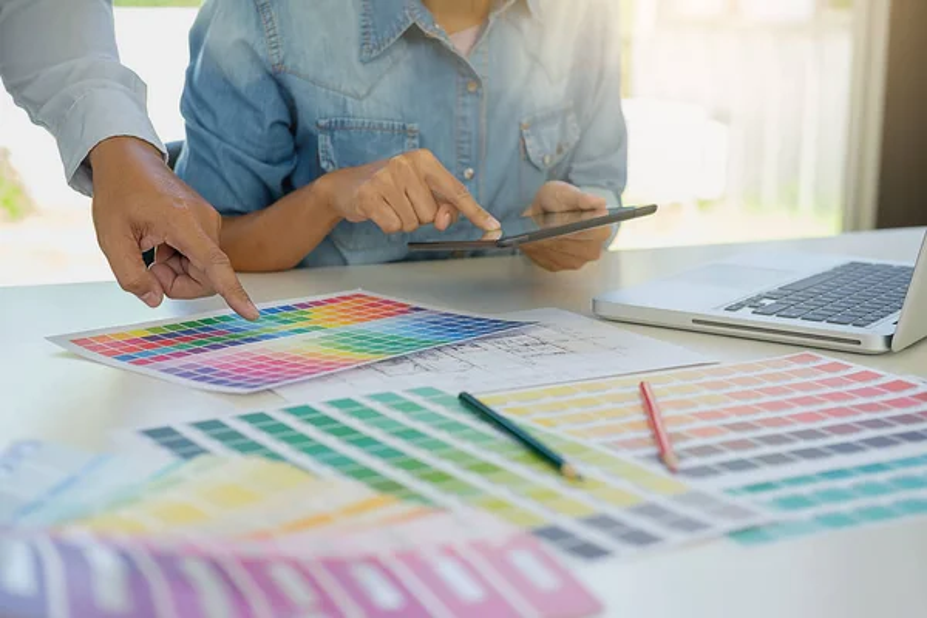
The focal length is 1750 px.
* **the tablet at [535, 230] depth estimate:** 157 cm
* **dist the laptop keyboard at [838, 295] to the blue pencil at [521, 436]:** 52 cm
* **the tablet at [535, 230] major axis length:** 23 cm
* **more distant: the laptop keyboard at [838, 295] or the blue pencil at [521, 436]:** the laptop keyboard
